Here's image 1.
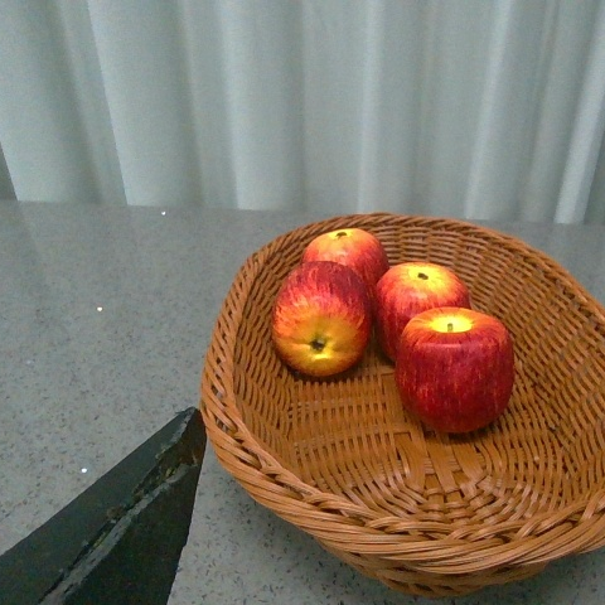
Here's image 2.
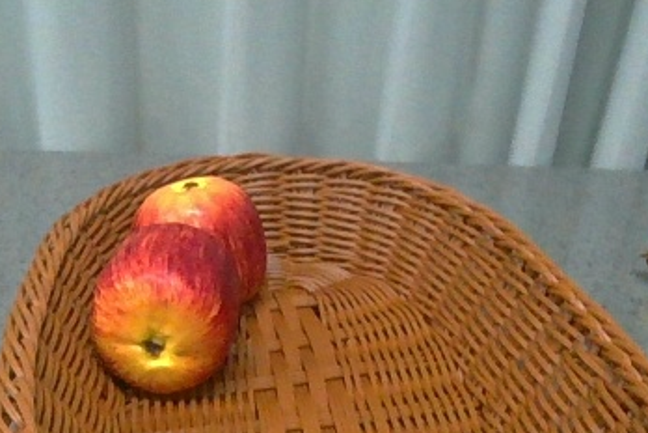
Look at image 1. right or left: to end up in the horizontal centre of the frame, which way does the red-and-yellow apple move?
left
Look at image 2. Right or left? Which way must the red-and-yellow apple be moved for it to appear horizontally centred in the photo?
right
